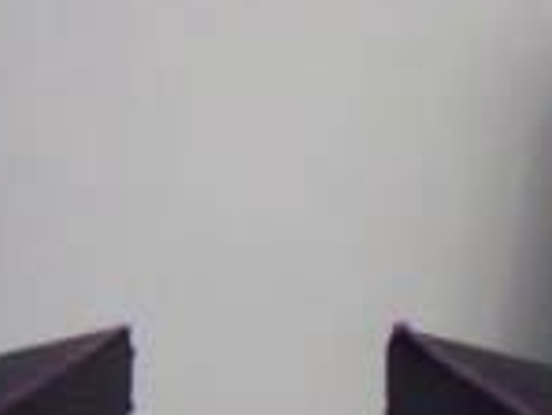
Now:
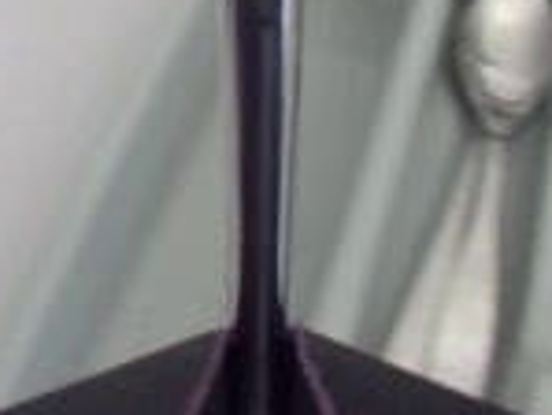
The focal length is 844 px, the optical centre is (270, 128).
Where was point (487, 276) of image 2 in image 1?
out of view
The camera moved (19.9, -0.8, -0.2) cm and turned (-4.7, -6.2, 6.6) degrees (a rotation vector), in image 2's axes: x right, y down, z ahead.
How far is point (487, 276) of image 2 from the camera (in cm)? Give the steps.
In image 1: out of view, so can't triangulate
Depth by eye ≈ 28.8 cm
